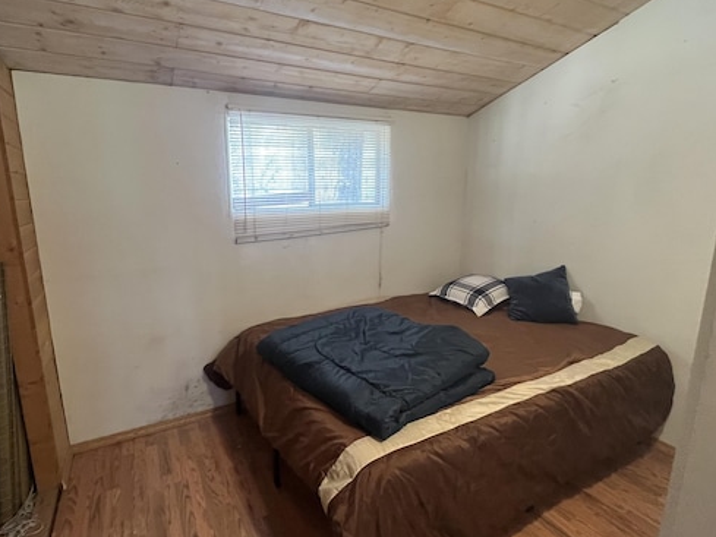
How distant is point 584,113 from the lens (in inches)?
98.3

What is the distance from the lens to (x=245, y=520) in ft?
5.70

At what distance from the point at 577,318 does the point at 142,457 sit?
2680mm

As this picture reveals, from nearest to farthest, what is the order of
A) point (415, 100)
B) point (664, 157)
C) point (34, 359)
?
point (34, 359) < point (664, 157) < point (415, 100)

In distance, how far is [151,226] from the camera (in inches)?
83.4

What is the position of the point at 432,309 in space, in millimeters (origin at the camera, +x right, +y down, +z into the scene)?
(506, 283, 2813)

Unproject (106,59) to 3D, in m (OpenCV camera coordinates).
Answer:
(-1.16, -0.96, 1.74)

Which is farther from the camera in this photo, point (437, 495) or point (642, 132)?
point (642, 132)

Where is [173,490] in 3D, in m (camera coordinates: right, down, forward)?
(-0.89, 1.07, 1.88)

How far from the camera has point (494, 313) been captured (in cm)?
272

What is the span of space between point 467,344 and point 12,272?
1998 millimetres

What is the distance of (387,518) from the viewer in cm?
126

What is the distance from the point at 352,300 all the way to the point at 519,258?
4.12 ft

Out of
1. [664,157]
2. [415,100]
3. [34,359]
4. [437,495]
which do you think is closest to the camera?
[437,495]

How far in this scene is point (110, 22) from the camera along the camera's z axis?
1510mm

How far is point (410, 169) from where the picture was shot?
3044 millimetres

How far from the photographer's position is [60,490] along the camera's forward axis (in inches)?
71.7

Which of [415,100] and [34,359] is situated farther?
[415,100]

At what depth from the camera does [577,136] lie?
2.56 m

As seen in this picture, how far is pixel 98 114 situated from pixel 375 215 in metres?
1.79

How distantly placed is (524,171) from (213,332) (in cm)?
237

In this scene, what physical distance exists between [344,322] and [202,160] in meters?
1.22

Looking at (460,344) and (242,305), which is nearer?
(460,344)
